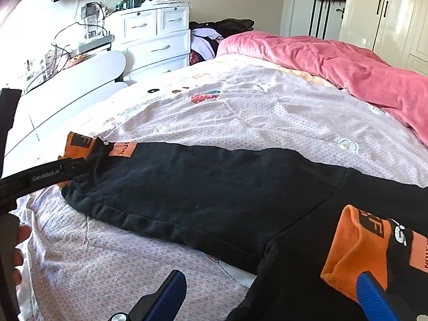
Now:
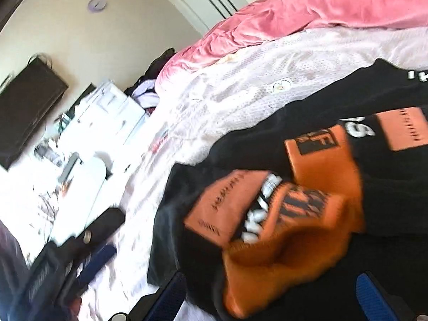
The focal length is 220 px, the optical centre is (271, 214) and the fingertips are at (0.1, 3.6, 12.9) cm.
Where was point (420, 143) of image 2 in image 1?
[426, 271]
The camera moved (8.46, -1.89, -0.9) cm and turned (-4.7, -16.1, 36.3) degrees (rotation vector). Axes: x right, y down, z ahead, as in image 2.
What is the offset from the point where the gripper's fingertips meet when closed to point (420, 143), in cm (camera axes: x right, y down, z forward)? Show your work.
Match in image 1: (426, 271)
Lens distortion: too large to triangulate
Estimated depth ≈ 13.5 cm
Right of the camera ≈ 11.6 cm
Down from the camera ≈ -5.4 cm
Offset = (right, down, depth) − fingertips = (11.6, -5.4, 13.5) − (0.1, 3.6, 12.9) = (11.5, -9.0, 0.6) cm
Between the fingers? no
